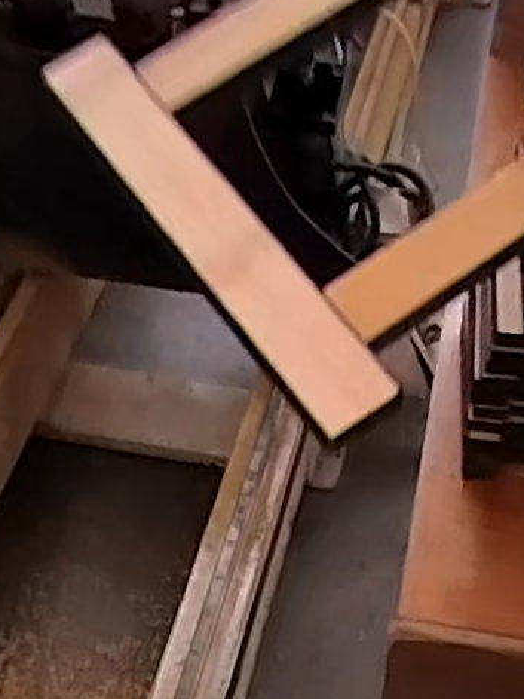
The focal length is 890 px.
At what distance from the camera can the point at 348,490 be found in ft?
5.535

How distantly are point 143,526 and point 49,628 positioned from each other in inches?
10.99

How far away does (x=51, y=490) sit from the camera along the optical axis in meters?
1.881

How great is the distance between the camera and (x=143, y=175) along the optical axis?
318 mm

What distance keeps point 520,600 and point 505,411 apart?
0.155 meters

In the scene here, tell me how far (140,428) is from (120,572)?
1.119ft

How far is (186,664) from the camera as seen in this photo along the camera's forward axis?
1.271m

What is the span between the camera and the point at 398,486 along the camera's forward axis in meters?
1.729

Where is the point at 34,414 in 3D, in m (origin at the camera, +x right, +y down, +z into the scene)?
(-0.461, 0.145, 1.851)

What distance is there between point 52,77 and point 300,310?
13.5 cm

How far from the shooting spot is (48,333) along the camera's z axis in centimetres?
186.1

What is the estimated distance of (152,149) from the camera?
32.3cm

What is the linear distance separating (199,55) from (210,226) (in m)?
0.069

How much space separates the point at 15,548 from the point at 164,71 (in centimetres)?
160.3

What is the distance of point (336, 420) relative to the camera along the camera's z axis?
0.267m

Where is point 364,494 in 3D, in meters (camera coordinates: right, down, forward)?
(0.201, 0.290, 1.702)

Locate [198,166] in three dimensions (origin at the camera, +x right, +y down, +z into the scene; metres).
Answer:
(-0.021, -0.059, 0.318)

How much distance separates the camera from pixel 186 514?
181.9cm
